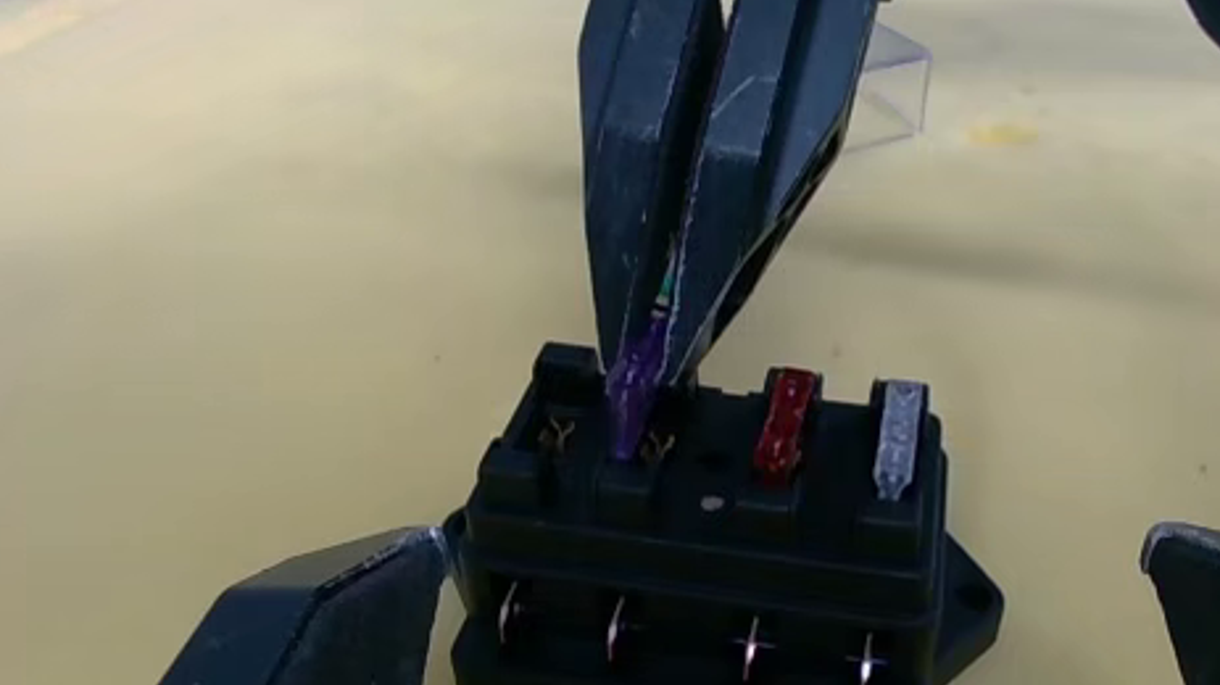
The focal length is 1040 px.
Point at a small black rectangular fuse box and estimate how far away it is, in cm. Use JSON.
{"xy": [691, 591], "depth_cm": 13.3}
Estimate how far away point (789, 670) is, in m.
0.14
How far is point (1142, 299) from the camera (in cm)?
22.2
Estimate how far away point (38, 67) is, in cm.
32.8
